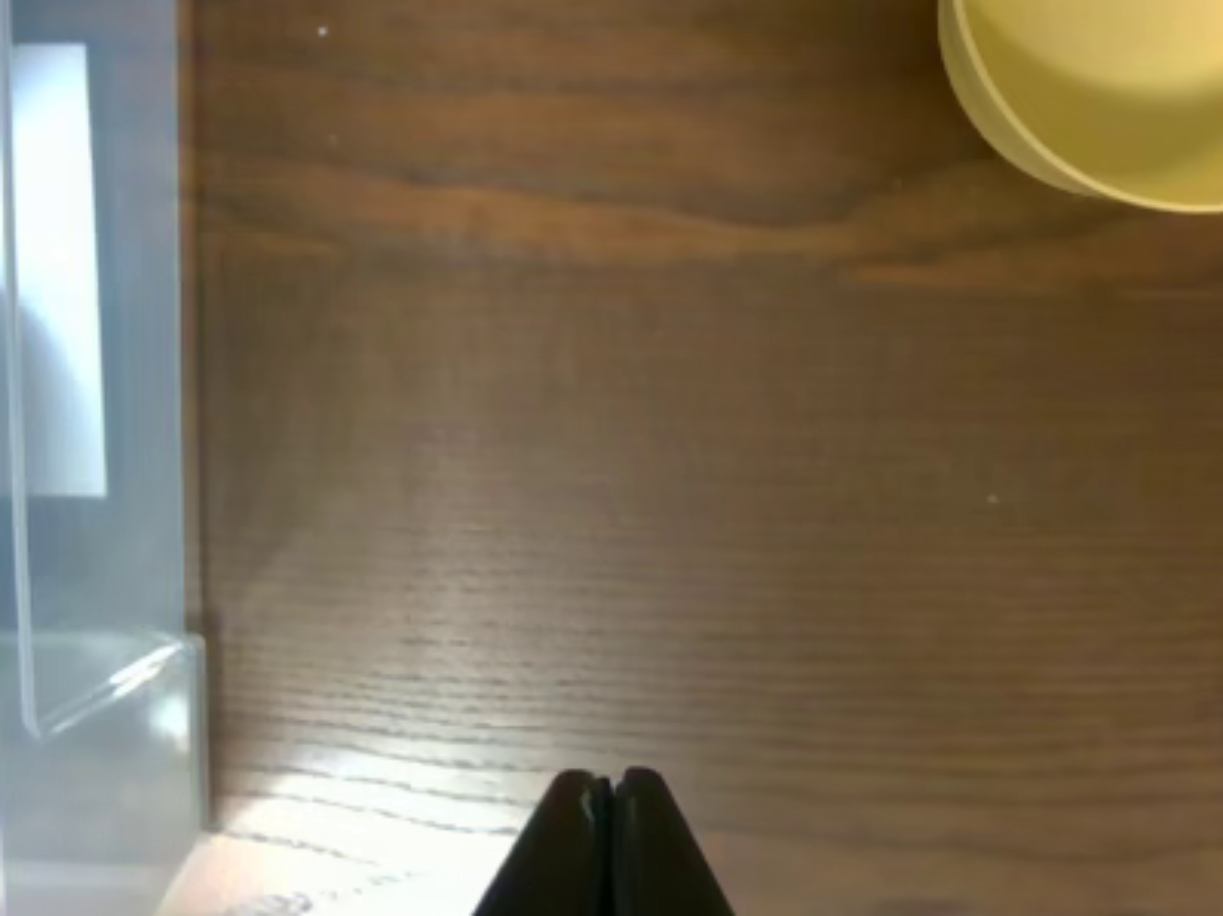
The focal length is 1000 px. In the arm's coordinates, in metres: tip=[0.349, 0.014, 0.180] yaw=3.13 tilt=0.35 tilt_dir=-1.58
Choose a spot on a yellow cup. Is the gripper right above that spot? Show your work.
Yellow cup: at (1190, 75)
Going straight down, the gripper lands at: (600, 555)
Offset right in the image ≈ 0.157 m
Offset up in the image ≈ 0.133 m
Image right, in the arm's axes = (cos(yaw), sin(yaw)) = (cos(3.13), sin(3.13)) = (-1.000, 0.012)
Image up, in the arm's axes = (-sin(yaw), cos(yaw)) = (-0.012, -1.000)
Move = offset right * image right + offset up * image up = 0.157 * (-1.000, 0.012) + 0.133 * (-0.012, -1.000) = (-0.159, -0.131) m
Target = tip + move = (0.349, 0.014) + (-0.159, -0.131) = (0.190, -0.117) m
Distance to move = sqrt((-0.159)^2 + (-0.131)^2) = 0.206 m
Lined up (within 0.02 m)? 0.206 >= 0.02, so no
